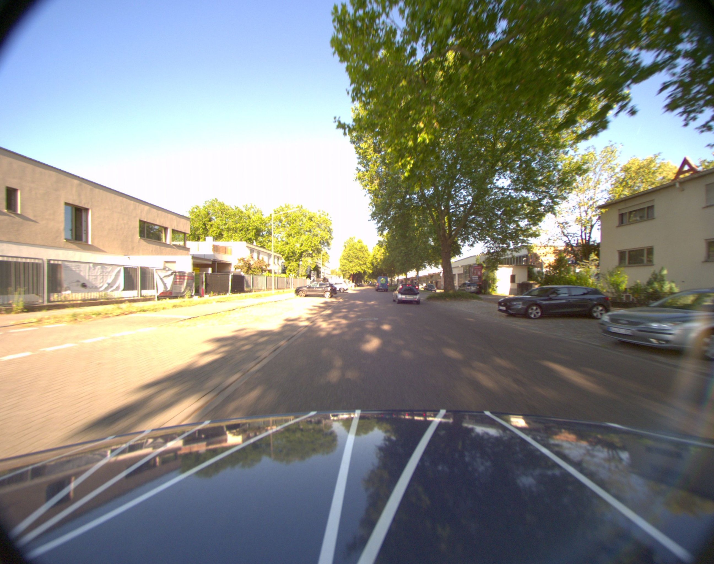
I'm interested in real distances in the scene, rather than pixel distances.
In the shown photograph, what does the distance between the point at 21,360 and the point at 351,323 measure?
819 cm

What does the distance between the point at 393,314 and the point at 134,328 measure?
31.4ft

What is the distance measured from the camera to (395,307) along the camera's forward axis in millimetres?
15290

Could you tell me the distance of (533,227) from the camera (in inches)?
905

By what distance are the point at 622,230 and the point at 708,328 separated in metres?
20.7

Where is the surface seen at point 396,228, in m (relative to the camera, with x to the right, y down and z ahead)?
(3.72, -5.46, 24.18)

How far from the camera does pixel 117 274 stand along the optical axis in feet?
43.1

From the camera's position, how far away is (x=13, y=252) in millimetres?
12733

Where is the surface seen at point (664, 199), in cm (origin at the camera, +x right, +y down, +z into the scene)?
(2041, -569, 1675)

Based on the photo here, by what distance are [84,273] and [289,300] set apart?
39.9 ft

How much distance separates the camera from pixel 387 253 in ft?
194

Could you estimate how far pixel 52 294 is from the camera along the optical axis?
10.4 metres

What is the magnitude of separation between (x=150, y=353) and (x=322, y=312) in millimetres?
9200

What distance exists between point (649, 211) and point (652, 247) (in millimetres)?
2784

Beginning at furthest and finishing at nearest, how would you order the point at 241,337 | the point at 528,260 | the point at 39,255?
the point at 528,260, the point at 39,255, the point at 241,337

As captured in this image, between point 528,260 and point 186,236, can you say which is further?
point 528,260

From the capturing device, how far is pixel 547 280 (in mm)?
20346

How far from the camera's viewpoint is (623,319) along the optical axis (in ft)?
19.0

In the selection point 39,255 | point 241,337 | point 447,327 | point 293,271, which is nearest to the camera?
point 241,337

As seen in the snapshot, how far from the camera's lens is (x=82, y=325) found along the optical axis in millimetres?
8129

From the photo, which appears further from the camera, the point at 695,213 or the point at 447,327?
the point at 695,213

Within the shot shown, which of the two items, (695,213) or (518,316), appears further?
(695,213)

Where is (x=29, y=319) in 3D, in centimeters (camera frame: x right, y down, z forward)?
(-1172, 123, 893)
